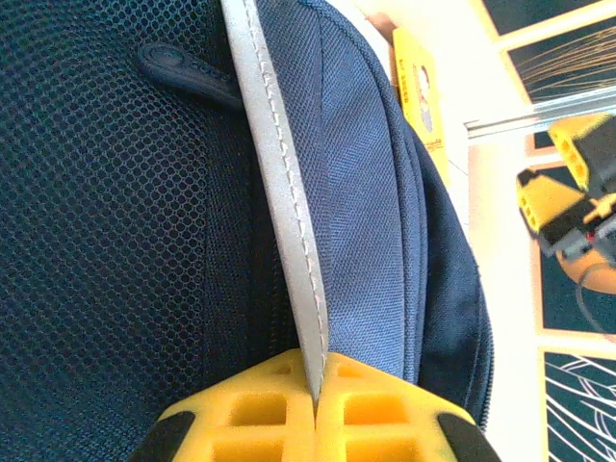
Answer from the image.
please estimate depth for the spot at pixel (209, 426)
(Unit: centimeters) ~6.0 cm
